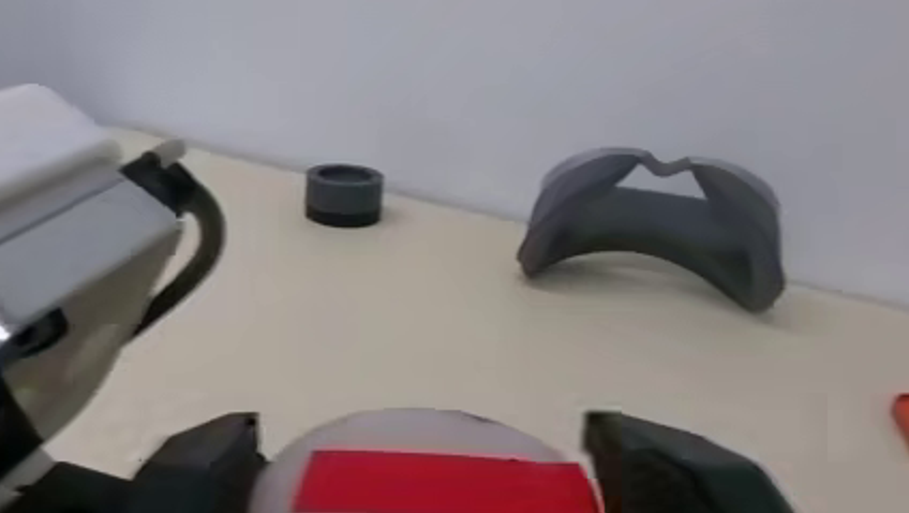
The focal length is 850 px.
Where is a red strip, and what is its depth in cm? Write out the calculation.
Position in the image: (483, 488)
Opposite edges: (302, 478), (595, 499)
Size in pixels = sqrt((595 - 302)**2 + (499 - 478)**2) = 294 px
Real size ~ 3.2 cm
Depth = focal length * real size / size in pixels = 850 * 3.2 / 294 = 9.3 cm
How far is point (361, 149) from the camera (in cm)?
72.8
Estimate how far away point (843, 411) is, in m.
0.45
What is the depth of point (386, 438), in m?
0.10
